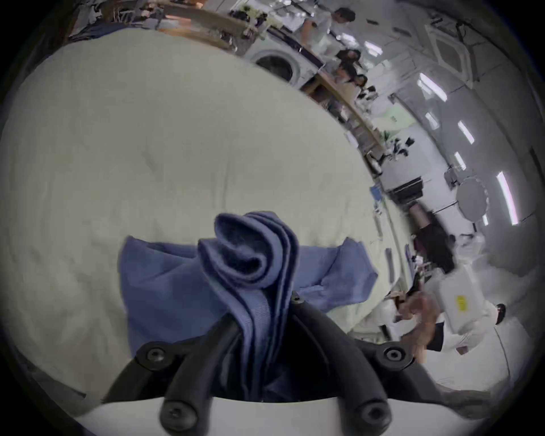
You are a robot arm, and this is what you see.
How far away from the viewer does the spot at 311,131 sit in inches?
20.9
need distance the spot at 172,196 to the spot at 184,176
I need it in inches.
1.3
Which is further into the scene, the spot at 172,196 or the spot at 311,94?
spot at 311,94
